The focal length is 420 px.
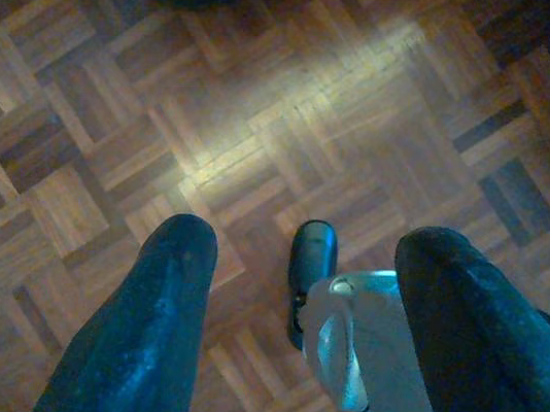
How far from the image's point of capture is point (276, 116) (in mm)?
668

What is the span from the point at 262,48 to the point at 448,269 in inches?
25.57

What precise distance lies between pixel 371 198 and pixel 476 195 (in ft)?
0.55

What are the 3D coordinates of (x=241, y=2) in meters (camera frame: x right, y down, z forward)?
(-0.053, -0.324, 0.670)

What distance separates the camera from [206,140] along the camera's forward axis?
0.68 m

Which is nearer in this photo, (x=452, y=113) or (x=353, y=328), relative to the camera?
(x=353, y=328)

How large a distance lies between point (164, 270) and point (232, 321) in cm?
63.2

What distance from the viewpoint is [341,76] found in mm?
663

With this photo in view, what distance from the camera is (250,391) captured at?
673mm

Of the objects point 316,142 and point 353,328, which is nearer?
point 353,328

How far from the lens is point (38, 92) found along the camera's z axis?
0.69m

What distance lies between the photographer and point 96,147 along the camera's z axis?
0.69m

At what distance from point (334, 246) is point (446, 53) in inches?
13.93

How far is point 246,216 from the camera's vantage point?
2.207 ft

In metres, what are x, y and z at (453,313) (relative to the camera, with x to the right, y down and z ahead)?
(0.032, 0.019, 0.073)

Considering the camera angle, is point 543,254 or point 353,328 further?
point 543,254

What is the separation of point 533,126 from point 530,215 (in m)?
0.14

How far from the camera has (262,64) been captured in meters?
0.67

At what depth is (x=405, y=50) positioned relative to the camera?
658mm

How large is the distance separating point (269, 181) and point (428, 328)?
23.18 inches

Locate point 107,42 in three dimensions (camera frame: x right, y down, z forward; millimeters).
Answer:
(-273, -266, 685)
